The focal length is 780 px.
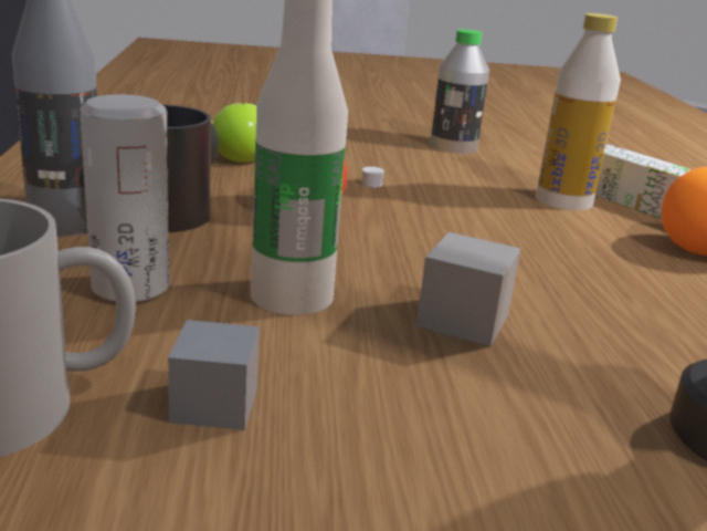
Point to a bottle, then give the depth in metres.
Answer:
[580,118], 0.759 metres

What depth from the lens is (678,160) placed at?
3.310 feet

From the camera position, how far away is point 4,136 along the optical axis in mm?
2532

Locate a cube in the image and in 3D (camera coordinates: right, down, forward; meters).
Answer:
[213, 375], at (-0.073, 0.057, 0.407)

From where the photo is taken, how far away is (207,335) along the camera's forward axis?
0.427m

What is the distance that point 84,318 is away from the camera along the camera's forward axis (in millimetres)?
516

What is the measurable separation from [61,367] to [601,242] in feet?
1.632

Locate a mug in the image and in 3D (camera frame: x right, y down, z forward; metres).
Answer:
(41, 323), at (-0.151, 0.028, 0.379)

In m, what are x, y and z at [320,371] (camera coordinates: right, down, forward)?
(-0.020, 0.065, 0.481)

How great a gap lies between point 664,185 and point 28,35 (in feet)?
1.951

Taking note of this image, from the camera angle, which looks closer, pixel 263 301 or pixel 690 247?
pixel 263 301

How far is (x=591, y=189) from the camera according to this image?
2.605 ft

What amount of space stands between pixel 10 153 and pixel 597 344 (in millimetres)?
617

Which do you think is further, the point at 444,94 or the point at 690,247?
the point at 444,94

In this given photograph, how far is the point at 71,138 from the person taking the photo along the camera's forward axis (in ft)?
1.985

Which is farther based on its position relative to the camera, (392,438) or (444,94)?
(444,94)

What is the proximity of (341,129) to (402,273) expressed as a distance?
0.155m

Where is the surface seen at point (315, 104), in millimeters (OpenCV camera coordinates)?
(-24, -100, 488)

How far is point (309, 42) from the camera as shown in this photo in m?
0.482

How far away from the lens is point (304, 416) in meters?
0.436
